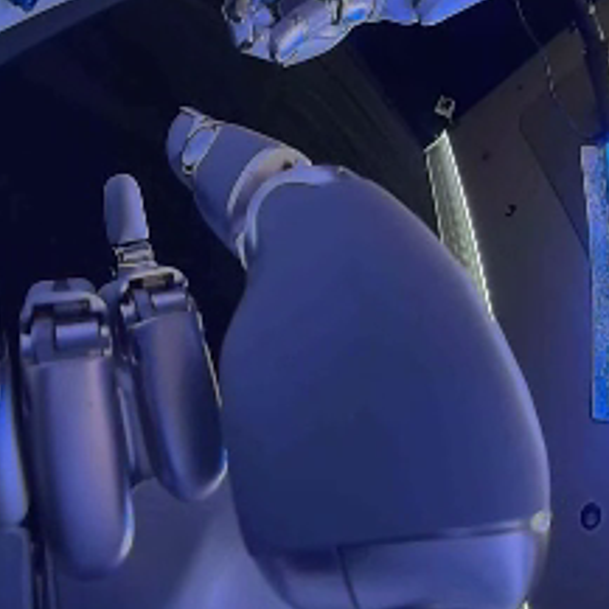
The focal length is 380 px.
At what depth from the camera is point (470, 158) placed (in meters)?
2.33

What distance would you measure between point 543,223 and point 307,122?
1.22 meters

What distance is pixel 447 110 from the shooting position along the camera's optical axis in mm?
2621

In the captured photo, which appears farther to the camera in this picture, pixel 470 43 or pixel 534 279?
pixel 470 43

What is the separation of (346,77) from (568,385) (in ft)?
5.32

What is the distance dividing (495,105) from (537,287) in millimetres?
1330

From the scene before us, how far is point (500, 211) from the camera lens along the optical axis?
1914 millimetres

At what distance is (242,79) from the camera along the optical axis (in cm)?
112.4

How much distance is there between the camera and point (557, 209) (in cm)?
162.9

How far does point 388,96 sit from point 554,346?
1.82m

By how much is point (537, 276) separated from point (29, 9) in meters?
1.87

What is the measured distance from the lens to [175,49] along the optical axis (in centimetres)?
89.0

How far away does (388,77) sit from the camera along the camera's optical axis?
254.5 centimetres

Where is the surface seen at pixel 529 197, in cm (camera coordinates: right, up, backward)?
(119.4, 40.8, -179.9)

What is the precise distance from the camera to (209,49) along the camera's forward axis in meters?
1.03

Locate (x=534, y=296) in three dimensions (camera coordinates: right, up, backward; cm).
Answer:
(102.3, 0.5, -154.2)

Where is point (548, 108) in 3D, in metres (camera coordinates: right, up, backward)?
(1.493, 0.869, -1.911)

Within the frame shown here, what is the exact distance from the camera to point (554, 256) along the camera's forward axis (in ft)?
5.05

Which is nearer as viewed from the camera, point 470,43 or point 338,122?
point 338,122

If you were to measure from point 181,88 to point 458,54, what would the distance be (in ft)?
7.45
